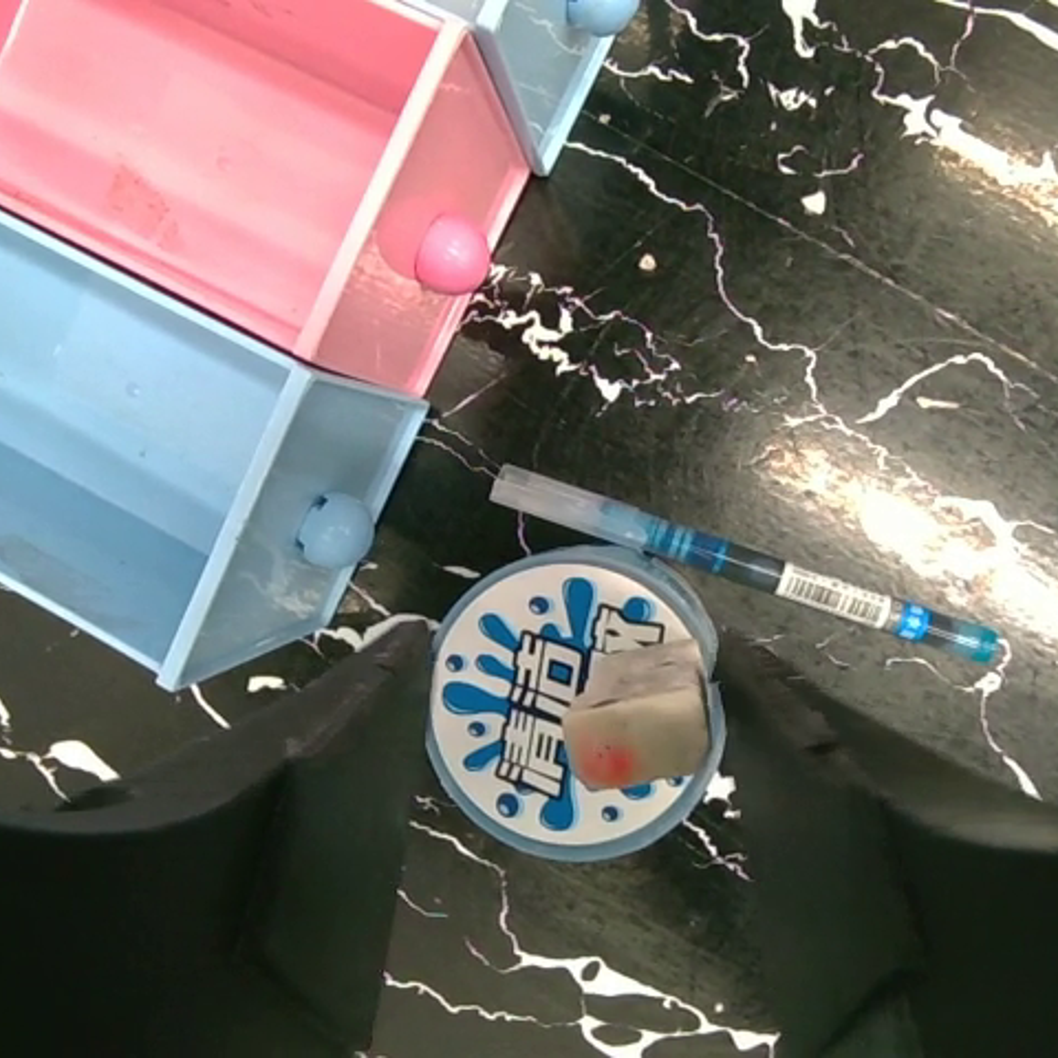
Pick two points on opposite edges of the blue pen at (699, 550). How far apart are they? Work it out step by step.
Real size ~ 14.4 cm
Edges: (493, 482), (1002, 651)
Apparent size = sqrt((1002 - 493)**2 + (651 - 482)**2) = 536 px
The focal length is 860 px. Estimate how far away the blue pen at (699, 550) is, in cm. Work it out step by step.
Depth = focal length * real size / apparent size = 860 * 14.4 / 536 = 23.1 cm
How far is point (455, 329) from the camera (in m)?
0.247
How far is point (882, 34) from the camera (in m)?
0.235
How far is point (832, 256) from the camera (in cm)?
23.7
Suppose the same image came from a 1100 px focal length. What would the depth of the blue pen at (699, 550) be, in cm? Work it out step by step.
Depth = focal length * real size / apparent size = 1100 * 14.4 / 536 = 29.6 cm
